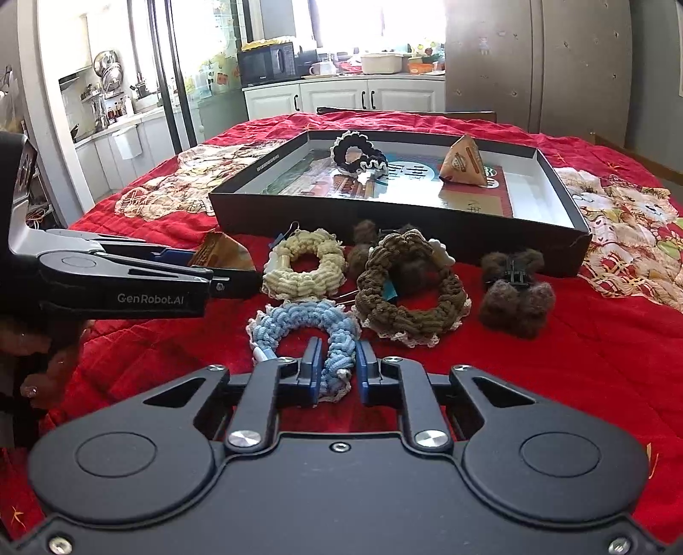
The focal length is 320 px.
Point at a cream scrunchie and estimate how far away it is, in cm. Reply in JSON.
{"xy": [283, 284], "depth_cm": 19.5}
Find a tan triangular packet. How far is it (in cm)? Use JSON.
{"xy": [463, 166], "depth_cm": 30.3}
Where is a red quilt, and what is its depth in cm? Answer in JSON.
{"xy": [605, 357], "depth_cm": 13.6}
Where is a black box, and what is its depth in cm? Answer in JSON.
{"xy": [527, 178], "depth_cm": 33.2}
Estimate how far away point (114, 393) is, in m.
0.149
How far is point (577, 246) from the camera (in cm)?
17.6
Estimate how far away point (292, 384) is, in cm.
8.7
